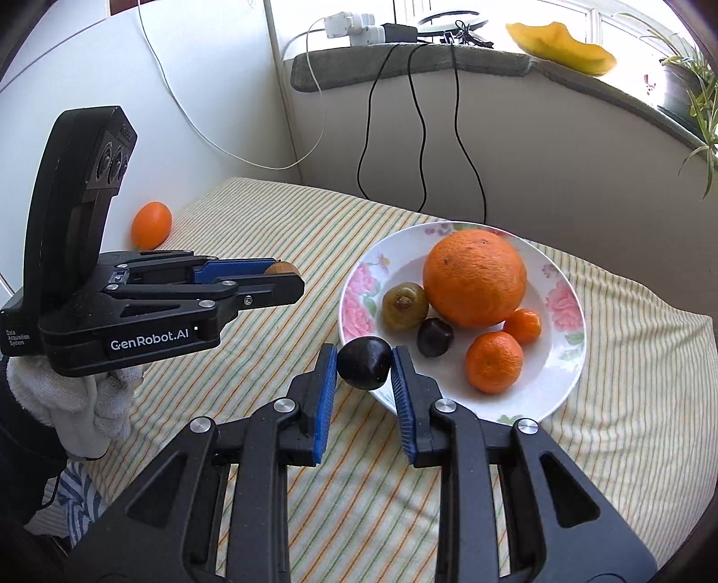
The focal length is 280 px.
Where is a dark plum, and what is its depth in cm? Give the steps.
Pixel: (363, 363)
Edge pixels: (352, 387), (375, 337)
Apparent span = sqrt((375 - 352)^2 + (387 - 337)^2) = 55 px
Physical span ≈ 2.2 cm
Depth = focal length * physical span / apparent span = 280 * 2.2 / 55 = 11.2 cm
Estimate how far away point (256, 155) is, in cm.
47.8
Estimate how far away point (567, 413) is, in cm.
13.4
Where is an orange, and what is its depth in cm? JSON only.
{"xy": [151, 225], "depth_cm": 30.3}
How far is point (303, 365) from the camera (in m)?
0.189
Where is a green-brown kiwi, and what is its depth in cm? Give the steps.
Pixel: (403, 306)
Edge pixels: (380, 317), (426, 297)
Apparent span = sqrt((426 - 380)^2 + (317 - 297)^2) = 50 px
Physical span ≈ 3.3 cm
Depth = focal length * physical span / apparent span = 280 * 3.3 / 50 = 18.5 cm
